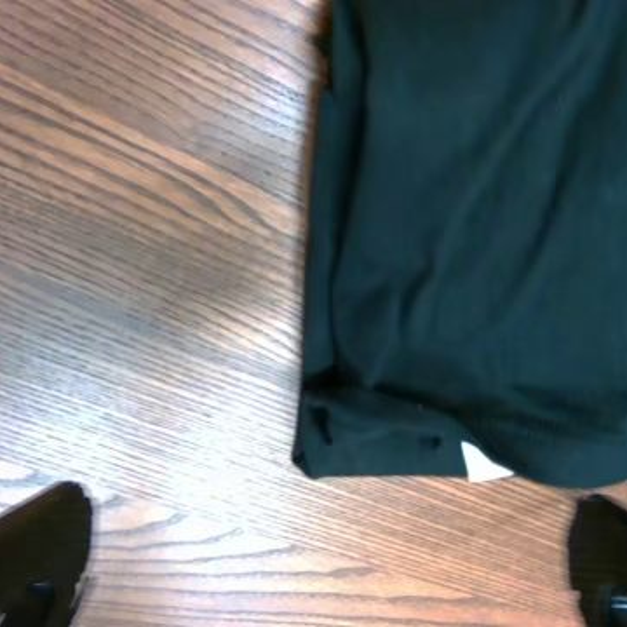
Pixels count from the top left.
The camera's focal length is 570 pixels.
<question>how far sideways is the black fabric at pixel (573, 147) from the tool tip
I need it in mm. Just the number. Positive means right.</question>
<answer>+105</answer>
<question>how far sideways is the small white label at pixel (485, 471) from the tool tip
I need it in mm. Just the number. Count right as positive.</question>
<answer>+80</answer>
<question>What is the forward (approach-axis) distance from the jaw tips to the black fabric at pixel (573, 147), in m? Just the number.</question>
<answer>0.183</answer>
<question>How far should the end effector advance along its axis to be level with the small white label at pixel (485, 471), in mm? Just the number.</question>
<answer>162</answer>
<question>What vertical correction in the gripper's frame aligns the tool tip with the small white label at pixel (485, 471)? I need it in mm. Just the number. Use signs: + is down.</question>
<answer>+134</answer>
